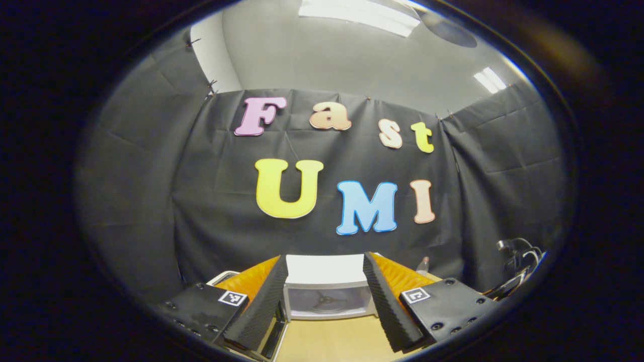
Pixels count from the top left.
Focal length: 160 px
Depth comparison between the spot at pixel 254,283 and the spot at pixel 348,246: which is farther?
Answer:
the spot at pixel 348,246
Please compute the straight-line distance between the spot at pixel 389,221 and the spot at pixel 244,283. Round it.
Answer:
88 cm
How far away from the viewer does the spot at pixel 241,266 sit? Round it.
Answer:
63 cm
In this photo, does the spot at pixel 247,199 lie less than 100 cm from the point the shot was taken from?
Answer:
yes
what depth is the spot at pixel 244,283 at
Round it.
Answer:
9 cm
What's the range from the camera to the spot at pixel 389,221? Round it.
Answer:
83 cm
